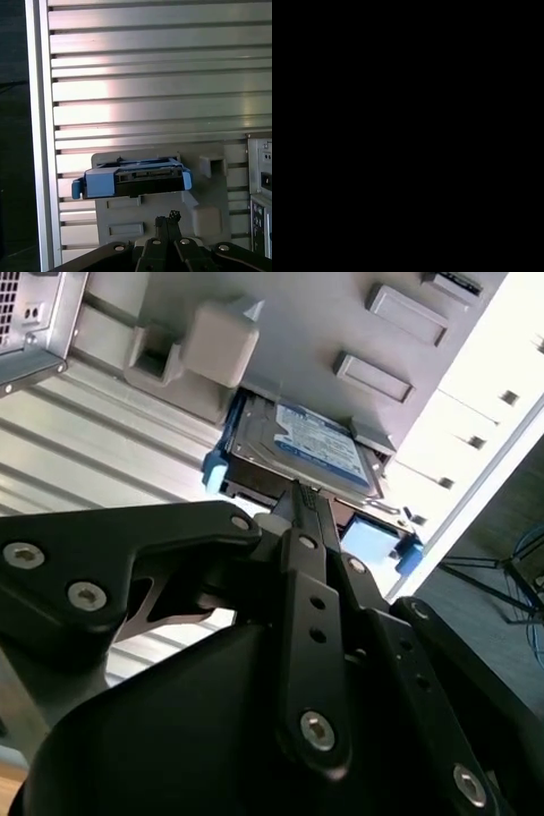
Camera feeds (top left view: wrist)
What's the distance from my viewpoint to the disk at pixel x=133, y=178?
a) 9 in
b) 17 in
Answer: a
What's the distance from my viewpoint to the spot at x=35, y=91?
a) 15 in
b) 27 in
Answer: a
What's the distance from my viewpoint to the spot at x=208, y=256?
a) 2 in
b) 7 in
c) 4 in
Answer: c
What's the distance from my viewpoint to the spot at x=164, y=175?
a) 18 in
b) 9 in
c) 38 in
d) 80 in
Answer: b
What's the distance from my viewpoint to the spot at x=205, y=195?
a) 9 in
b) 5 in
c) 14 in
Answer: c
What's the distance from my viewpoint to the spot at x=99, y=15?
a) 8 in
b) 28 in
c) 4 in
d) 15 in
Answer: d
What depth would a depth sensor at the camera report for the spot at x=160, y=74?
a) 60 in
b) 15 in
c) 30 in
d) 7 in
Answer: b
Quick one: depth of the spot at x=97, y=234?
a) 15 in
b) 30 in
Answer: a
